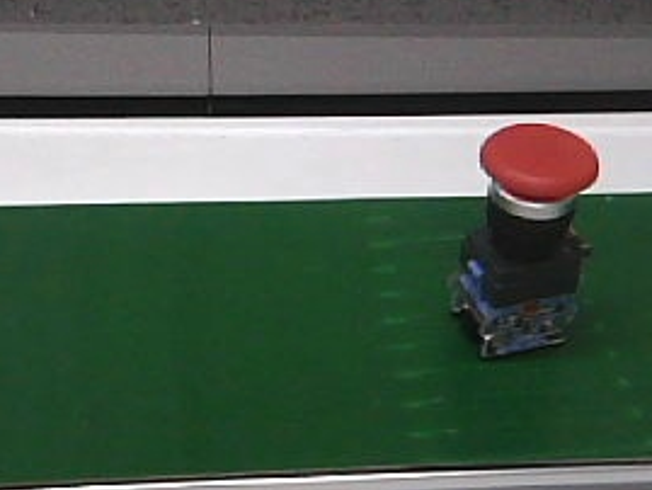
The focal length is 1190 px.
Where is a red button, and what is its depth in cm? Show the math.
Position in the image: (536, 161)
Endpoints: (481, 163), (597, 163)
Span in pixels = 597 - 481 = 116 px
Real span ≈ 3.7 cm
Depth = focal length · real span / span in pixels = 1190 · 3.7 / 116 = 38.0 cm
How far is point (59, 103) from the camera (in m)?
0.660
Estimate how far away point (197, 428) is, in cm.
38.8
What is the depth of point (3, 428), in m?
0.385
